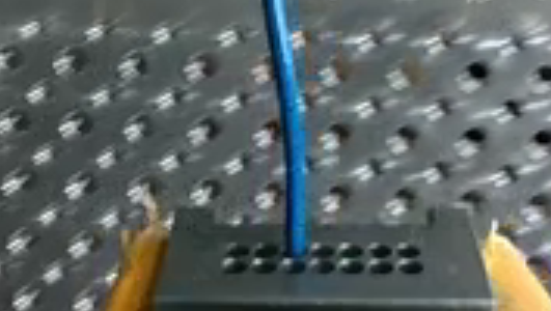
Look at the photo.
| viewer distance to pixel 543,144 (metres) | 0.27 |
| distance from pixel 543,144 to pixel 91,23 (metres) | 0.14 |
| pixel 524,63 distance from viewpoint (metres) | 0.26 |
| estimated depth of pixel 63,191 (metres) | 0.30 |
